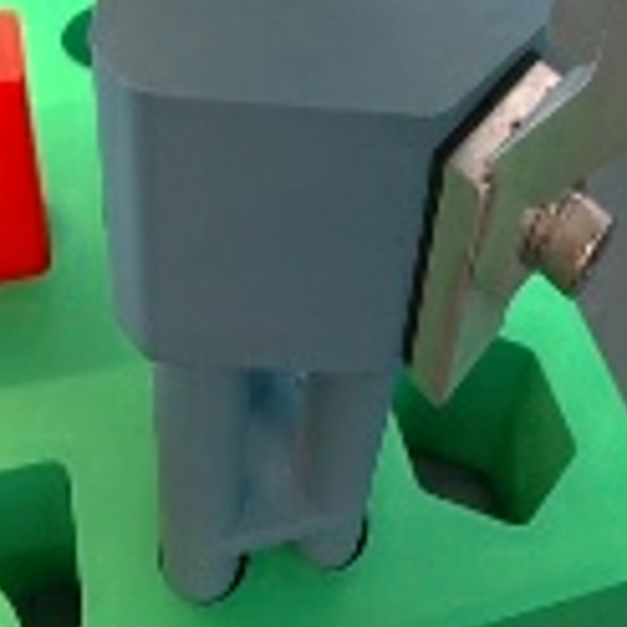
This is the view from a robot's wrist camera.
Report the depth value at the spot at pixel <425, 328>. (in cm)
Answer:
roughly 12.7 cm
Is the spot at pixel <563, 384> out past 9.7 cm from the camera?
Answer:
yep
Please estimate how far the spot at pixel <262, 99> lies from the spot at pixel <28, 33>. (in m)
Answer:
roughly 0.216 m
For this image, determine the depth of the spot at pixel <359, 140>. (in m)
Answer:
roughly 0.110 m
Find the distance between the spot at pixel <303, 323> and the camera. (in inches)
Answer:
roughly 5.1 in
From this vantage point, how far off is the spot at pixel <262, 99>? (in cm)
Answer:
roughly 10.6 cm
